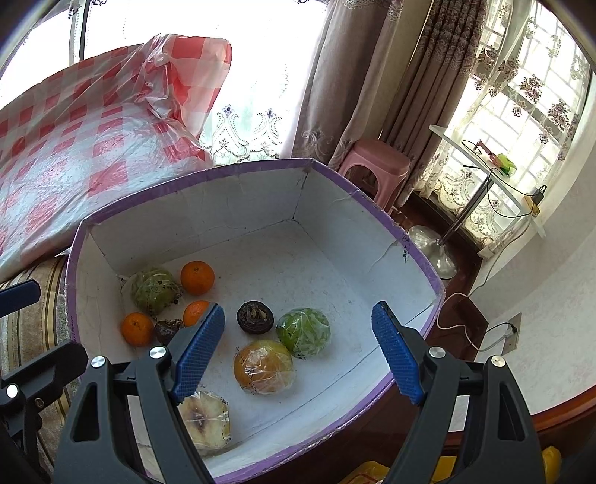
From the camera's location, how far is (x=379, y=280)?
280 mm

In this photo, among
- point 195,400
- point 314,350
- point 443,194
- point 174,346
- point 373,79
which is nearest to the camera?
point 174,346

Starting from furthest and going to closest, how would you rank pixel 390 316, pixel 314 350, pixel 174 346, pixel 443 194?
1. pixel 443 194
2. pixel 314 350
3. pixel 390 316
4. pixel 174 346

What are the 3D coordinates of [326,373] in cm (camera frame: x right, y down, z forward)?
(3.0, 14.4, 23.2)

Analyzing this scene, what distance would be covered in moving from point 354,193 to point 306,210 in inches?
3.64

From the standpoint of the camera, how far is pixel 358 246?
293 mm

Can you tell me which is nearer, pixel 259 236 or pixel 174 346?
pixel 174 346

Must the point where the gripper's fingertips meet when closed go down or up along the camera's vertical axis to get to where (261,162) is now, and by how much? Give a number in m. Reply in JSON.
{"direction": "up", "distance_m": 0.139}

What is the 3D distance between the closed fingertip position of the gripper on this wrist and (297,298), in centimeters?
16.0

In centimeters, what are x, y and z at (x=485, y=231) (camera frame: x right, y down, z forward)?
(131.1, -11.0, 122.4)

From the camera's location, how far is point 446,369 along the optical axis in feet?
0.189

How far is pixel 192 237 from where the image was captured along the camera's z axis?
0.275m

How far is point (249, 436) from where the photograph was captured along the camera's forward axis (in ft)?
0.552

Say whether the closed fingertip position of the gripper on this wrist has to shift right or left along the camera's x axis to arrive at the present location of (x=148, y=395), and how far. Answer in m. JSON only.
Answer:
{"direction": "left", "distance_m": 0.046}

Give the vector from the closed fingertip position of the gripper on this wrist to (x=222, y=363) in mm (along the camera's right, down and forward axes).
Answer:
(-84, 88, 85)

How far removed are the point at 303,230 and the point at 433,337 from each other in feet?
3.287

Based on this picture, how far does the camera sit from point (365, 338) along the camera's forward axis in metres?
0.269

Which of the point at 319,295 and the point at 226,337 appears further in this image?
the point at 319,295

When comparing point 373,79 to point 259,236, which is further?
point 373,79

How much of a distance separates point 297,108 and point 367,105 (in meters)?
0.328

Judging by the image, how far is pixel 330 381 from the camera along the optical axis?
0.227 meters

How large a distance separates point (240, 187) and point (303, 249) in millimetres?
129

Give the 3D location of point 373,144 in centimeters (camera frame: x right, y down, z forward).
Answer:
(36.6, -51.2, 102.2)

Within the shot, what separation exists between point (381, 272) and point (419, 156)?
1245 millimetres

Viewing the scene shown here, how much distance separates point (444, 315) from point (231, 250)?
1206 mm

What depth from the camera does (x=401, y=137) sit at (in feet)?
3.897

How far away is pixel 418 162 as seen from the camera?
47.63 inches
